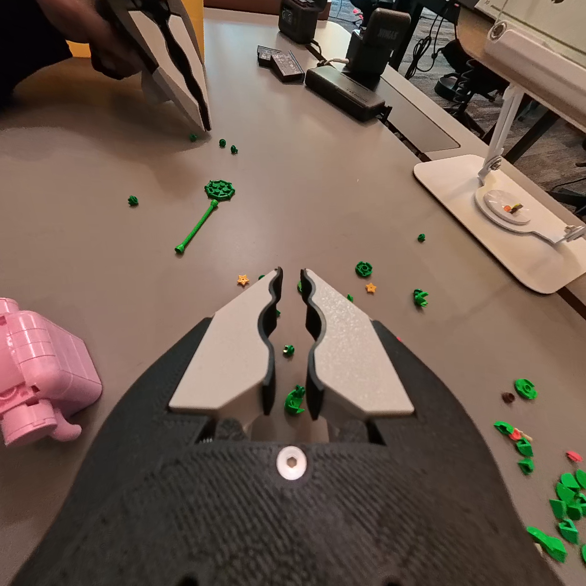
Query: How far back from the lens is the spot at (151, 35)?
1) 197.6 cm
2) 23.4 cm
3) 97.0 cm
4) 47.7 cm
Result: 2
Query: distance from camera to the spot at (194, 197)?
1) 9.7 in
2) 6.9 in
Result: 1
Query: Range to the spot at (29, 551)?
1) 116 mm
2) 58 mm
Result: 1
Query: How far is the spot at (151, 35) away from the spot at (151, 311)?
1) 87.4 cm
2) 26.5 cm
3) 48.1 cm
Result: 2
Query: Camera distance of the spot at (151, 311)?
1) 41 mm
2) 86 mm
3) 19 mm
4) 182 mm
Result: 4
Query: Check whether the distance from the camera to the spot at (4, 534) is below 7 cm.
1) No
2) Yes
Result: 1
